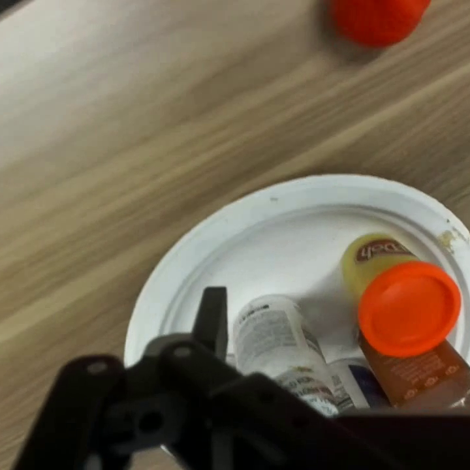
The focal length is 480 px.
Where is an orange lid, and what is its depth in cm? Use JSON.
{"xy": [410, 301], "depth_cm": 23.2}
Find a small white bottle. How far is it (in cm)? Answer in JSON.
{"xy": [274, 341], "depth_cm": 24.1}
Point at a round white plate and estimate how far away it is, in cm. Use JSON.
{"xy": [266, 247], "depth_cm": 26.4}
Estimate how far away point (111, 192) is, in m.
0.25
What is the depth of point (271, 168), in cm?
25.4
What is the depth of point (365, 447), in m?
0.08
